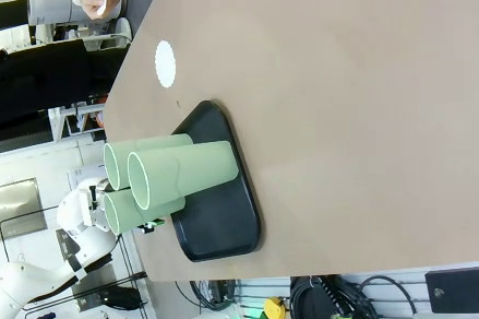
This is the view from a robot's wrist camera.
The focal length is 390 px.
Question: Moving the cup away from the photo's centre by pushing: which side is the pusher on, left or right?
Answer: right

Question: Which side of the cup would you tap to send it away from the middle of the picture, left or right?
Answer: right

